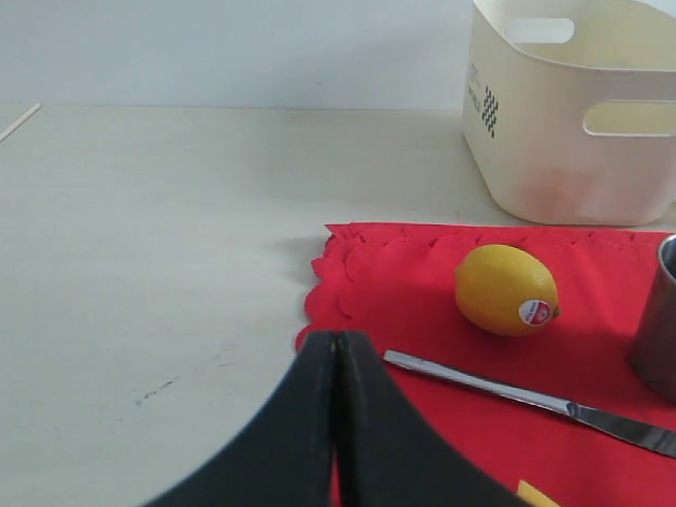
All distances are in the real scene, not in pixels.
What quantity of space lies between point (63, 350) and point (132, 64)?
42.7 cm

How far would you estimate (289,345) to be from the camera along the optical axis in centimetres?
36.0

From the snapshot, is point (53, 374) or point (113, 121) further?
point (113, 121)

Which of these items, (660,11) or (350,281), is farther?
(660,11)

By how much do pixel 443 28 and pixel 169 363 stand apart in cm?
49.2

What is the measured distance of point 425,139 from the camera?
610mm

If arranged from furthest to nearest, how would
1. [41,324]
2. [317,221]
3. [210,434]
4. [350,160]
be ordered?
[350,160]
[317,221]
[41,324]
[210,434]

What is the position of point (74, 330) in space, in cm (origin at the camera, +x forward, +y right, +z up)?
(37.4, -18.4, -5.3)

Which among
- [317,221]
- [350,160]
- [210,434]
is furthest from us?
[350,160]

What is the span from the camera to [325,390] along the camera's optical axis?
0.297 feet

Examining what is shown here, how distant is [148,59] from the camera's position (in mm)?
650

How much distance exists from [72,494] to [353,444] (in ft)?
0.875

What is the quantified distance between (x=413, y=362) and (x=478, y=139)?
0.926ft

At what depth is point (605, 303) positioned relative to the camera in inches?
15.23

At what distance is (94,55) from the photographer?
25.62 inches

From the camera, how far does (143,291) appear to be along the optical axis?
404mm

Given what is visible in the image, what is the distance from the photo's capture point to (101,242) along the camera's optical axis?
0.452 m

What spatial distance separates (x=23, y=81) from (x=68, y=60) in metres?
0.071

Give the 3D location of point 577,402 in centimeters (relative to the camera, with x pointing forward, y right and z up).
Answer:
(31.4, 13.9, -8.6)

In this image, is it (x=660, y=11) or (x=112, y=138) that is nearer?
(x=660, y=11)

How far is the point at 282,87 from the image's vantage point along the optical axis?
66.4cm

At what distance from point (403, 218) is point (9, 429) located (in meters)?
0.329

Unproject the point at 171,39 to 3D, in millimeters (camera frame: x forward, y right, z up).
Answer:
(635, -202, 261)
